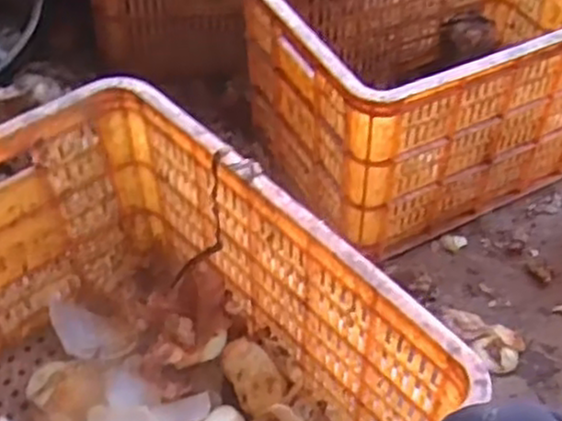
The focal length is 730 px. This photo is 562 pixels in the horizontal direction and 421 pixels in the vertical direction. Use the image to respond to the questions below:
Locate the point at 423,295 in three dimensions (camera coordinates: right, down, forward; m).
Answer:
(0.190, 0.114, 0.960)

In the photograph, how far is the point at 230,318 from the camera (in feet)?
2.84

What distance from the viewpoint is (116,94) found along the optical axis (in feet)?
2.62

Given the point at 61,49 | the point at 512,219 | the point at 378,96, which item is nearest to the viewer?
the point at 378,96

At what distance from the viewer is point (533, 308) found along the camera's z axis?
37.04 inches

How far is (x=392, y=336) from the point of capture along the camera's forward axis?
2.071ft

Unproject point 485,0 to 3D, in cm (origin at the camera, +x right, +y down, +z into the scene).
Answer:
(35.2, -36.3, 123.9)

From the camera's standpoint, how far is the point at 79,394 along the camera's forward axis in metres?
0.84

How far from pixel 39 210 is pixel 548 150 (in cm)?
68.8

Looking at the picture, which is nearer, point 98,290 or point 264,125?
point 98,290

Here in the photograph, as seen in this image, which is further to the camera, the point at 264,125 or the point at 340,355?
the point at 264,125

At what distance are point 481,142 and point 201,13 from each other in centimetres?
49.6

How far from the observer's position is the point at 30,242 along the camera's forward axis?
33.10 inches

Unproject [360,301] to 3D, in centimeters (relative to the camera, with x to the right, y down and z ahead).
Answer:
(7.0, 8.0, 64.3)

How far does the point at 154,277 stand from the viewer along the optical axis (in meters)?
0.93

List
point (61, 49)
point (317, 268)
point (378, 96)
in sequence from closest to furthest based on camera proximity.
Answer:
point (317, 268)
point (378, 96)
point (61, 49)

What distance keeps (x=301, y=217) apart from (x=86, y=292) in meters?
0.38

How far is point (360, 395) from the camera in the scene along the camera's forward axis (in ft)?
2.43

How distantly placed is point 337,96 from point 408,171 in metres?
0.14

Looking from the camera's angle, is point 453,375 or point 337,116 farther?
point 337,116

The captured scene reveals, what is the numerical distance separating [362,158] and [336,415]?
295 mm

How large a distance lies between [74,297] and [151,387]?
171mm

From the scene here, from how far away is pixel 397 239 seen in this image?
3.279ft
